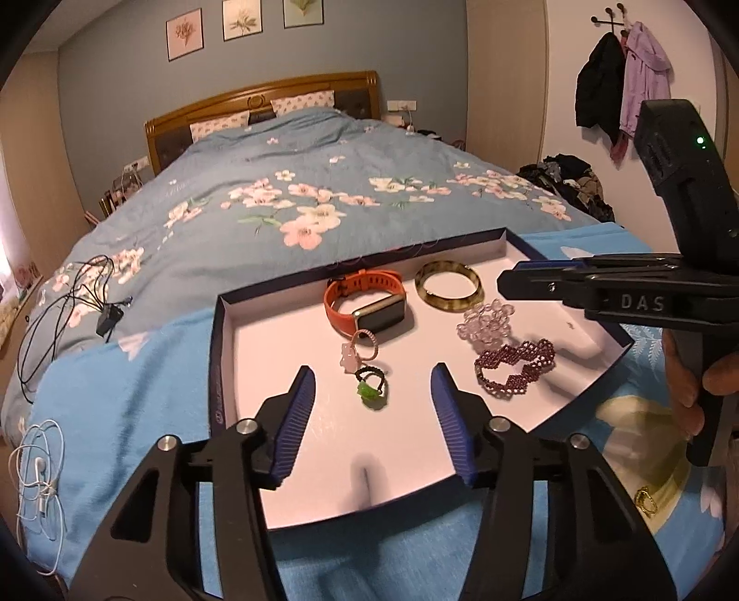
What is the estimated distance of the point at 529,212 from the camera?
58.2 cm

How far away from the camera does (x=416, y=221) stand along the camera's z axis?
0.505 metres

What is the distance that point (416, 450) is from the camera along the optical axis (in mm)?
149

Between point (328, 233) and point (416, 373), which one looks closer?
point (416, 373)

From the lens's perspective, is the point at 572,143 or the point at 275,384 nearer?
the point at 275,384

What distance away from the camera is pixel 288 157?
0.979 m

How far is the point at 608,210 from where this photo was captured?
3.663 ft

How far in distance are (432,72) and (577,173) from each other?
146.7 cm

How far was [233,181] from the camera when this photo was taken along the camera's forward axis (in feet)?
2.230

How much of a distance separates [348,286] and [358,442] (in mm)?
135

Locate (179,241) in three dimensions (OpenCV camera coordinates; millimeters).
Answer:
(-377, -112, 456)

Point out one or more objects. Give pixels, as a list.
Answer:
- mottled bangle (443, 303)
- green-stone ring (369, 390)
- purple bead bracelet (512, 365)
- clear bead bracelet (485, 323)
- pink charm ring (353, 356)
- orange watch (365, 305)

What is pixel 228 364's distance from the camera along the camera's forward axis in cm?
19.1

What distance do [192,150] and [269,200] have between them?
4.638ft

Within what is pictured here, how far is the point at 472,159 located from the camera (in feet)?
3.169

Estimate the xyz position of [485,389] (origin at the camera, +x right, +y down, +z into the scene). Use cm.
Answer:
(7.7, 6.2, 17.7)

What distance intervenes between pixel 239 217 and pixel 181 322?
1.022ft
